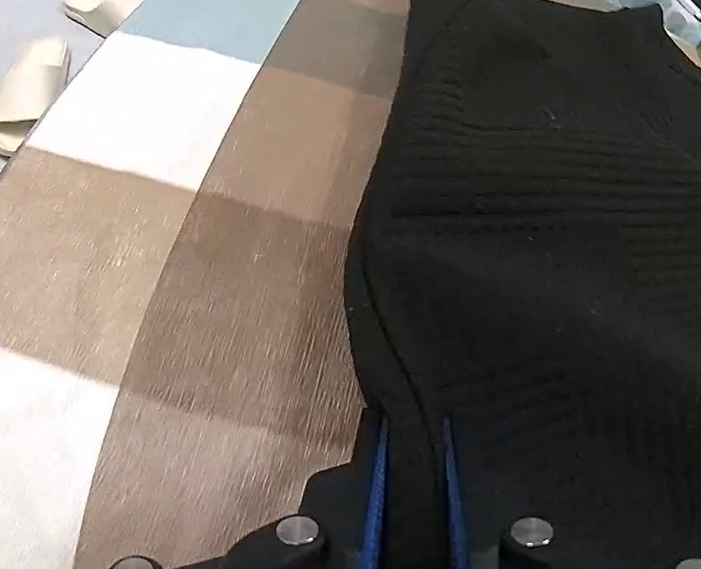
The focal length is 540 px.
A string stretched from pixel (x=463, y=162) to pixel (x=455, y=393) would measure 82 millimeters.
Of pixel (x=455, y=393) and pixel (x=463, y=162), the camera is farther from pixel (x=463, y=162).
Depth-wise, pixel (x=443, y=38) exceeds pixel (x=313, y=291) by 47 millimeters.
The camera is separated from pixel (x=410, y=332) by 149 millimeters.
